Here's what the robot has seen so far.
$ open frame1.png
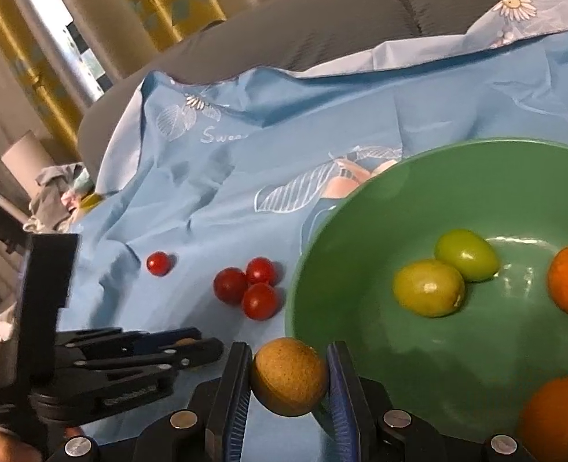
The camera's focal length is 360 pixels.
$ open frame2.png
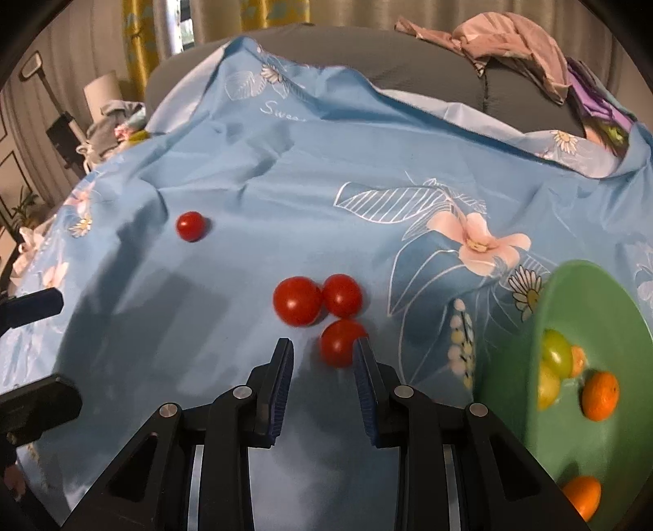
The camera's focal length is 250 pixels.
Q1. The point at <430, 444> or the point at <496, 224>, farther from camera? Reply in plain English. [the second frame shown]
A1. The point at <496, 224>, by depth.

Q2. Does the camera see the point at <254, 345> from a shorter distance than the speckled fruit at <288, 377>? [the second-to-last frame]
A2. No

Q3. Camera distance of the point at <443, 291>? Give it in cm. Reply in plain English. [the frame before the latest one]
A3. Approximately 19.2cm.

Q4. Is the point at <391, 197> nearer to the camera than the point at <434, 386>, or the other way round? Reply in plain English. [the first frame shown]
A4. I'd say the point at <434, 386>.

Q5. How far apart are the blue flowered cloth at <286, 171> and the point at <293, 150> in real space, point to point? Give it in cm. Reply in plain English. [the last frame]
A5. Roughly 8.0cm in a straight line.

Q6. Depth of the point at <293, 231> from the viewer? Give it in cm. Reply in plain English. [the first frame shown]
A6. That's 33.5cm.

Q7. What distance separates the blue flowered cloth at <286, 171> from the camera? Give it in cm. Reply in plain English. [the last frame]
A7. The depth is 23.9cm.

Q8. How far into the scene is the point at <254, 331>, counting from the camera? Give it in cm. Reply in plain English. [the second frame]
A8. Roughly 16.0cm.

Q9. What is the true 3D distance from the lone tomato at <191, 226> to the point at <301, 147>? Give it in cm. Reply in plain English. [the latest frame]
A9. About 18.7cm apart.

